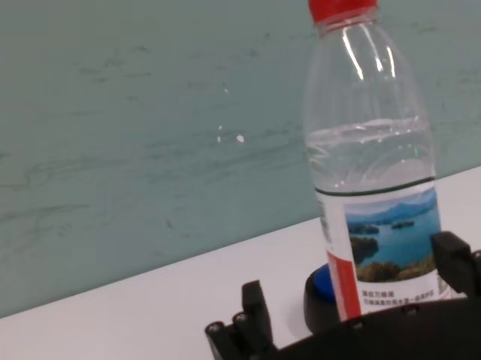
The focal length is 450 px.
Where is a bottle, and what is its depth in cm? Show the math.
Position in the image: (368, 133)
Edges: (309, 163), (431, 139)
Size in the image = √((431 − 309)² + (163 − 139)²) = 124 px
True size ≈ 5.9 cm
Depth = focal length × true size ÷ size in the image = 450 × 5.9 ÷ 124 = 21.4 cm
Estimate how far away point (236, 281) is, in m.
0.447
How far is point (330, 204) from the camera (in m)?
0.229
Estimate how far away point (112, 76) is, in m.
0.472
